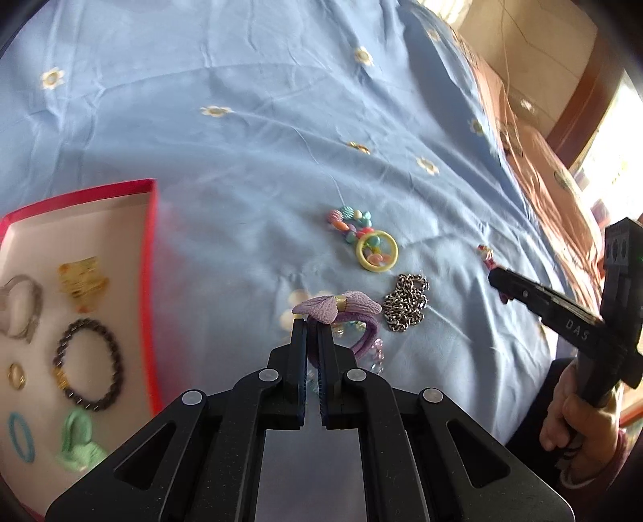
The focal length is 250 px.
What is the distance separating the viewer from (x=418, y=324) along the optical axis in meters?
0.186

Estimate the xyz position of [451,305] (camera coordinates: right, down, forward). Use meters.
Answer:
(0.133, 0.039, 0.203)

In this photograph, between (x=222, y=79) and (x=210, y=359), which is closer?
(x=210, y=359)

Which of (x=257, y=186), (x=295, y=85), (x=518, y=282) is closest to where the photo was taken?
(x=518, y=282)

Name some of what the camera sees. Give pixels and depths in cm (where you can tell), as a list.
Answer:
- red tray (127, 288): 14.6 cm
- pale bead bracelet (377, 355)
- yellow ring (375, 254)
- bow (339, 307): 13.2 cm
- silver chain (404, 303)
- dark bead bracelet (86, 368)

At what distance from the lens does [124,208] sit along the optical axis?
179 millimetres

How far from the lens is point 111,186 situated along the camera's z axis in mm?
161

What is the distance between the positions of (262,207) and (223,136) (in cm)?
12.4

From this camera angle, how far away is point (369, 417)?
61 mm

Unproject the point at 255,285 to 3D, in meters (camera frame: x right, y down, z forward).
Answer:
(-0.039, 0.016, 0.176)

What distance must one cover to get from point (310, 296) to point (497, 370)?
18.6 centimetres

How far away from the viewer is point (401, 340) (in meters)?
0.175

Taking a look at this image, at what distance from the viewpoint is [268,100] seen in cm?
32.1

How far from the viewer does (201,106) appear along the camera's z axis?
0.940ft

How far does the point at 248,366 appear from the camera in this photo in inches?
5.57

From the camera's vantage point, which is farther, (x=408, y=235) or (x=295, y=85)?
(x=295, y=85)

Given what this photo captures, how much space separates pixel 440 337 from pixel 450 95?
59.0 centimetres

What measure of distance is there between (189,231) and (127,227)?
0.060 metres
